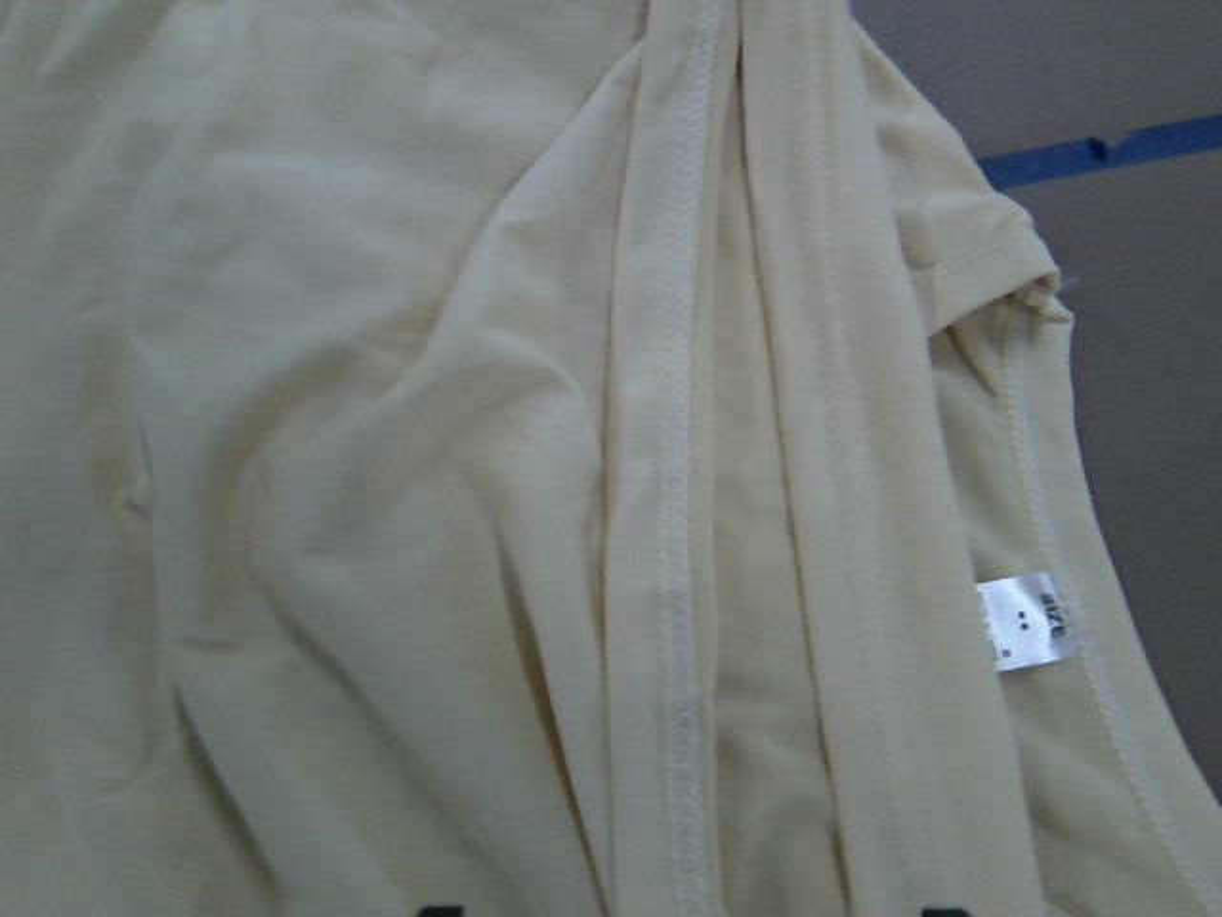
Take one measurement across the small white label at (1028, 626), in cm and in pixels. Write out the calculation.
Real span ≈ 2.0 cm
Edges: (1015, 576), (1038, 663)
Span in pixels = sqrt((1038 - 1015)^2 + (663 - 576)^2) = 90 px
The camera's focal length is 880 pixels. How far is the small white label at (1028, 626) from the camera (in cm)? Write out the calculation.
Distance = focal length * real span / span in pixels = 880 * 2.0 / 90 = 19.6 cm
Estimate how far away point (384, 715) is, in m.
0.193
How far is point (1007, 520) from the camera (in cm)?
21.2
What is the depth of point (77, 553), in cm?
21.2
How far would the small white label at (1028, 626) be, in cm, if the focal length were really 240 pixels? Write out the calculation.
Distance = focal length * real span / span in pixels = 240 * 2.0 / 90 = 5.3 cm
